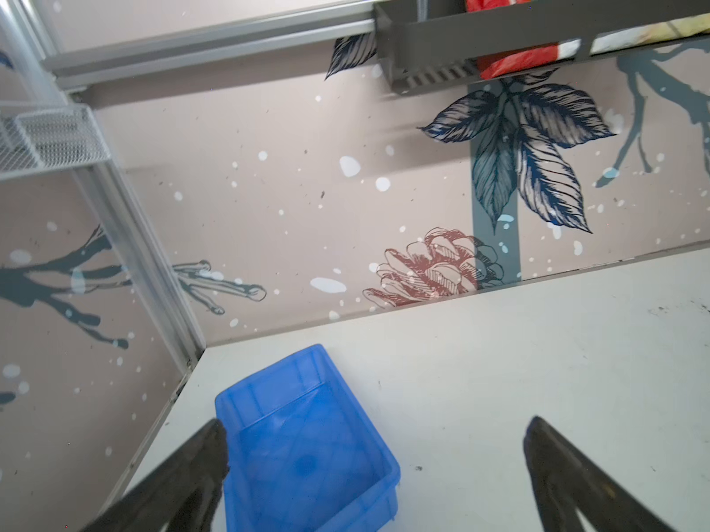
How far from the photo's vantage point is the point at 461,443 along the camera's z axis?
1.024ft

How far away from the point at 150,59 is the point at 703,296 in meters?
0.82

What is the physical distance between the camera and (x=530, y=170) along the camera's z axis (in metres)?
0.50

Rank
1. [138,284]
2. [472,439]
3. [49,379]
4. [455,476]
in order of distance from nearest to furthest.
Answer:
[455,476], [472,439], [49,379], [138,284]

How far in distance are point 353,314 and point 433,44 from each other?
0.42 m

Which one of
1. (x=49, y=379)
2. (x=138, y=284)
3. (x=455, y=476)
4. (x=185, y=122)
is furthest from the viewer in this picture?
(x=138, y=284)

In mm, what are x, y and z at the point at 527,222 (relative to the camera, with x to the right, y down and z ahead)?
(319, -76, 529)

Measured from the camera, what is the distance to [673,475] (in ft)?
0.81

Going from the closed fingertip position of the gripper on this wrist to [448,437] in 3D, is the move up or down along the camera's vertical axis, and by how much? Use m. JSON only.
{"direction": "down", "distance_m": 0.124}

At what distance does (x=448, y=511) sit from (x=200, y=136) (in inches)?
20.78

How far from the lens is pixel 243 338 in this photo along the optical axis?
592 millimetres

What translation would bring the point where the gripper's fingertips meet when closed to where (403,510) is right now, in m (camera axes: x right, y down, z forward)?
(0.040, 0.158, 0.179)

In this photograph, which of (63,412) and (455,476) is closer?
(455,476)

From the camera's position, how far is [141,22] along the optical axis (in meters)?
0.39

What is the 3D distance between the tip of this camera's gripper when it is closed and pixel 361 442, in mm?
265

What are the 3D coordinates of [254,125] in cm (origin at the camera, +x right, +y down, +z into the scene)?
(-14.9, -19.6, 45.1)

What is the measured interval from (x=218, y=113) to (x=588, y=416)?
1.924 feet

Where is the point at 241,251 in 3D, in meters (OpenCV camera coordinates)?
(-0.193, -0.025, 0.527)

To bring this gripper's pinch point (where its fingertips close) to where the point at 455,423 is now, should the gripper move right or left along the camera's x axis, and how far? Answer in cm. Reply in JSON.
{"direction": "right", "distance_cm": 10.9}

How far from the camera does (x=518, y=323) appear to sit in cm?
44.1

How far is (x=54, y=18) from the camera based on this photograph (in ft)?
1.27

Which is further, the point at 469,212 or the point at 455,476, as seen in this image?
the point at 469,212

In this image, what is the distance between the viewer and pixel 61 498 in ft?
1.16

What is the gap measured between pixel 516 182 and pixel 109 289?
65.9 centimetres

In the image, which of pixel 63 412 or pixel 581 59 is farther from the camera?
pixel 63 412

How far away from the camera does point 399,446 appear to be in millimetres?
324

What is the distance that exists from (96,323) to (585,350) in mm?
653
